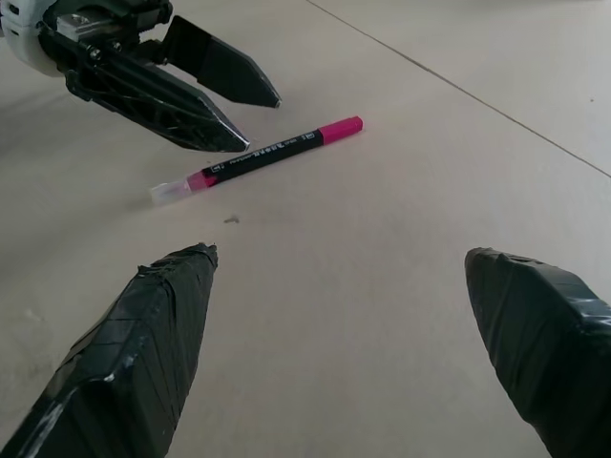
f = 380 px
Query: Which is closest to the camera between pixel (x=516, y=182) and pixel (x=71, y=38)?
Options: pixel (x=71, y=38) | pixel (x=516, y=182)
Result: pixel (x=71, y=38)
Query: How far does the camera sit from pixel (x=110, y=231)?
Options: 21.6 centimeters | 30.7 centimeters | 43.7 centimeters
Result: 21.6 centimeters
Query: From the camera's point of view, is pixel (x=156, y=327) or pixel (x=192, y=217) farther away?
Options: pixel (x=156, y=327) | pixel (x=192, y=217)
Result: pixel (x=192, y=217)
